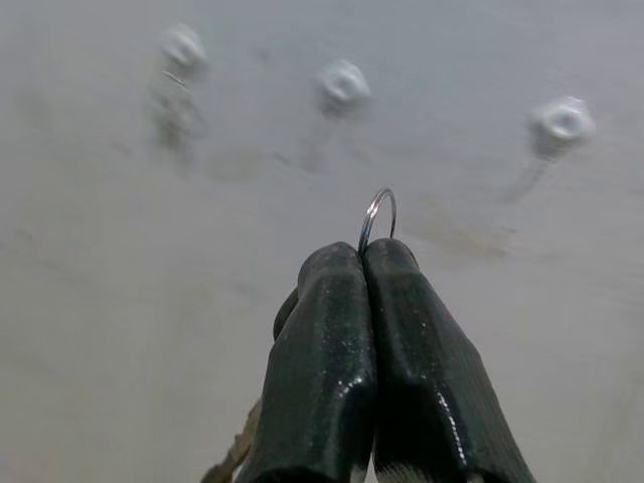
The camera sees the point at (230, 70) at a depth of 0.470 m.
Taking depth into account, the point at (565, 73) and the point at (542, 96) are 0.026 m apart.
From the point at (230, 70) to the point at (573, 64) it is 0.354 m.
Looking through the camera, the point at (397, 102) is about 0.427 m away.
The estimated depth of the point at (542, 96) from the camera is 0.393 m.
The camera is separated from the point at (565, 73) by 0.384 m.
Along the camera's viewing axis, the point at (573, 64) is 0.381 m out.
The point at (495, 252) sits 0.433 m from the camera.
